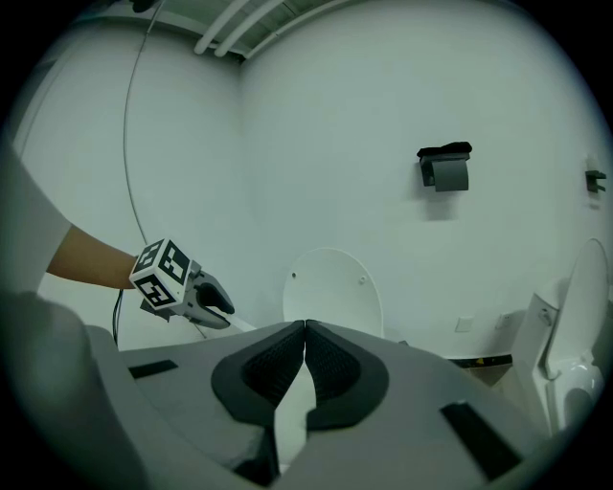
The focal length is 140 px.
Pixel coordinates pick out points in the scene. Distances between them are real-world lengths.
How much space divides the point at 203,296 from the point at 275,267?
786 millimetres

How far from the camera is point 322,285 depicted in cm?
46.5

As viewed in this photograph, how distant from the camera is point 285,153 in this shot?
0.774 metres

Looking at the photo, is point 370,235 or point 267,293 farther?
point 267,293

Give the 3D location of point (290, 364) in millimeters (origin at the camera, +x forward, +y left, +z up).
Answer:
(86, 10, -82)

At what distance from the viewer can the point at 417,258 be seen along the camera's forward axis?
0.542 m

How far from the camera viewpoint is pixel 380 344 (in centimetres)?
6.7

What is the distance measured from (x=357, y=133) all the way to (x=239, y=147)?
0.871m

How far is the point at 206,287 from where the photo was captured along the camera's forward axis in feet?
0.806

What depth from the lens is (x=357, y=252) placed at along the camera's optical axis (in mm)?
688

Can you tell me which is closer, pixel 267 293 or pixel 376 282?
pixel 376 282

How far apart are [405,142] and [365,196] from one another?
0.301 meters

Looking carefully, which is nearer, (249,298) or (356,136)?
(356,136)

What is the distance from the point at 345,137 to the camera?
1.909 feet

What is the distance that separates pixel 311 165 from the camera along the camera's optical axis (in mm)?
710

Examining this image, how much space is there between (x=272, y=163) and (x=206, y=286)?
86.5 cm

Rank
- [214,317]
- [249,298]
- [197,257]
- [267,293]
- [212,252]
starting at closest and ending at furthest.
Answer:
[214,317] < [197,257] < [212,252] < [249,298] < [267,293]

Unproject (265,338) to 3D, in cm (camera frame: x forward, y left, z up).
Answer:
(7.7, 2.4, -5.4)

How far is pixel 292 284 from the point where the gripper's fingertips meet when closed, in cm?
43.5

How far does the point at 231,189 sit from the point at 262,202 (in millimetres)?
236

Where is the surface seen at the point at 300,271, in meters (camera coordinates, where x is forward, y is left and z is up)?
(0.511, 0.019, -0.084)

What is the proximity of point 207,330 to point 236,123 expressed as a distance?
4.913 feet

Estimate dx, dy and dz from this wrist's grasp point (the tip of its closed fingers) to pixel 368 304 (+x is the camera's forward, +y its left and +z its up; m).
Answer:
(0.268, -0.184, -0.108)

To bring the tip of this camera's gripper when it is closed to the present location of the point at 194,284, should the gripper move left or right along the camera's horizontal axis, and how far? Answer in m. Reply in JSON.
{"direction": "left", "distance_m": 0.190}

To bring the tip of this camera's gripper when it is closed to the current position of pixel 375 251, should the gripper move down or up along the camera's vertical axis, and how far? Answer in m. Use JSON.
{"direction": "up", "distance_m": 0.038}

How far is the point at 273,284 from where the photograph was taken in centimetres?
108.8

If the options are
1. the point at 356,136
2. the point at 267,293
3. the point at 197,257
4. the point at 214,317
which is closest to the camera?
the point at 214,317
